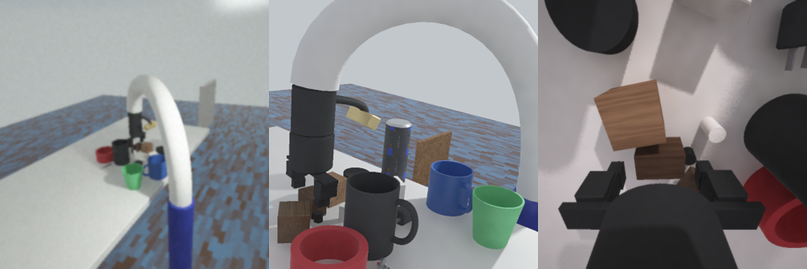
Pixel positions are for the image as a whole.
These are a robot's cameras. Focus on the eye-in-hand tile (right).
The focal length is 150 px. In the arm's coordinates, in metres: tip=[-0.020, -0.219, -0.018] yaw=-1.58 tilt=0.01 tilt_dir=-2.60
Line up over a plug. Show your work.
Plug: at (805, 28)
Where the gripper would land: (659, 151)
Gap right in the image ≈ 0.100 m
Gap up in the image ≈ 0.114 m
Image right, in the arm's axes = (cos(yaw), sin(yaw)) = (cos(-1.58), sin(-1.58)) = (-0.009, -1.000)
Image up, in the arm's axes = (-sin(yaw), cos(yaw)) = (1.000, -0.009)
Move = gap right · image right + gap up · image up = 0.100 · (-0.009, -1.000) + 0.114 · (1.000, -0.009) = (0.113, -0.101) m
New position = tip + move = (-0.020, -0.219) + (0.113, -0.101) = (0.093, -0.320) m
Length of the move = √(0.113² + (-0.101)²) = 0.152 m
Already lined up (within 0.02 m)? 0.152 ≥ 0.02, so no
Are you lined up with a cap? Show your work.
Cap: at (689, 156)
Where the gripper would land: (659, 151)
Gap right in the image ≈ 0.032 m
Gap up in the image ≈ 0.003 m
Image right, in the arm's axes = (cos(yaw), sin(yaw)) = (cos(-1.58), sin(-1.58)) = (-0.009, -1.000)
Image up, in the arm's axes = (-sin(yaw), cos(yaw)) = (1.000, -0.009)
Move = gap right · image right + gap up · image up = 0.032 · (-0.009, -1.000) + 0.003 · (1.000, -0.009) = (0.003, -0.032) m
New position = tip + move = (-0.020, -0.219) + (0.003, -0.032) = (-0.017, -0.251) m
Length of the move = √(0.003² + (-0.032)²) = 0.032 m
Lined up (within 0.02 m)? 0.032 ≥ 0.02, so no
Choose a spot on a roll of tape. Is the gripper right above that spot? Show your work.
Roll of tape: at (791, 224)
Where the gripper would land: (659, 151)
Gap right in the image ≈ 0.171 m
Gap up in the image ≈ -0.097 m
Image right, in the arm's axes = (cos(yaw), sin(yaw)) = (cos(-1.58), sin(-1.58)) = (-0.009, -1.000)
Image up, in the arm's axes = (-sin(yaw), cos(yaw)) = (1.000, -0.009)
Move = gap right · image right + gap up · image up = 0.171 · (-0.009, -1.000) + (-0.097) · (1.000, -0.009) = (-0.099, -0.170) m
New position = tip + move = (-0.020, -0.219) + (-0.099, -0.170) = (-0.119, -0.389) m
Length of the move = √((-0.099)² + (-0.170)²) = 0.197 m
Lined up (within 0.02 m)? 0.197 ≥ 0.02, so no
